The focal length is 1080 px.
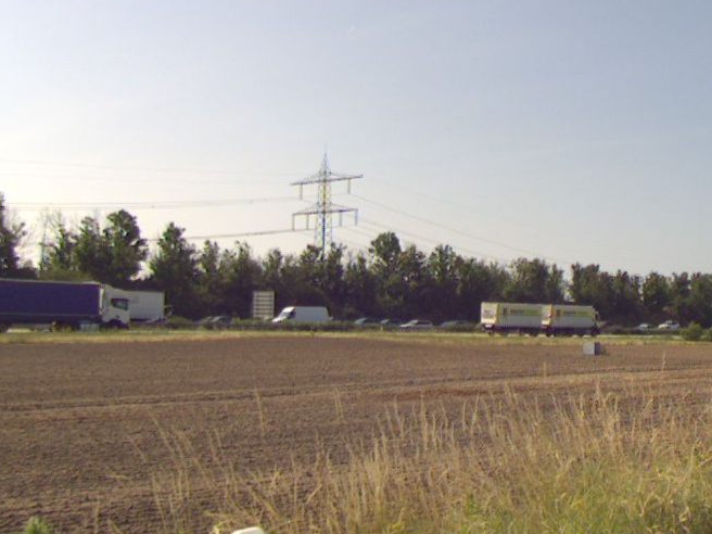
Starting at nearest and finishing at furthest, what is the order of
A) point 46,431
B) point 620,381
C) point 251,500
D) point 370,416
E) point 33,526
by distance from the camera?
point 33,526
point 251,500
point 46,431
point 370,416
point 620,381

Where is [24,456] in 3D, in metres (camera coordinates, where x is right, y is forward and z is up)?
(-5.27, 17.16, -2.90)

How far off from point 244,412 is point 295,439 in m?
5.95

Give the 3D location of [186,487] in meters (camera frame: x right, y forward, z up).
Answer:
(-2.22, 14.07, -2.79)

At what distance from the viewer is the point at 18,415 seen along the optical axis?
78.4 ft

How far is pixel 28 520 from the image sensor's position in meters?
11.8

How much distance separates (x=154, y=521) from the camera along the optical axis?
39.1ft

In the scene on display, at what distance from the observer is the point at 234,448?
18.3 meters

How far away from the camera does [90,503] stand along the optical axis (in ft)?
42.7

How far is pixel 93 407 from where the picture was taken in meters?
25.7

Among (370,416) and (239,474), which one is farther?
(370,416)

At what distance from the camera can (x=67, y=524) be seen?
37.8 feet

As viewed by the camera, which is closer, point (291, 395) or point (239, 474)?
point (239, 474)

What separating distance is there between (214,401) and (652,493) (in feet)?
72.0

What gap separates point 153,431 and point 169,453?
3165mm

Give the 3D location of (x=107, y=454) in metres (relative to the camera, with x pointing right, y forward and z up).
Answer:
(-4.05, 17.60, -2.95)

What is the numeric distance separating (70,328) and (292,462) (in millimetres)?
66274

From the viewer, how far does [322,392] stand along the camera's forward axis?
30.1 m

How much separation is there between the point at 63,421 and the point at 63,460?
273 inches

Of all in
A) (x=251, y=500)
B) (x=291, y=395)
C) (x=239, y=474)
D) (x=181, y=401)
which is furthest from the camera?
(x=291, y=395)

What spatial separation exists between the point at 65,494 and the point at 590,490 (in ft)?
27.3

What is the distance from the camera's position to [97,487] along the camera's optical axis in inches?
559

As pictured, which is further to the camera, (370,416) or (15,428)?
(370,416)
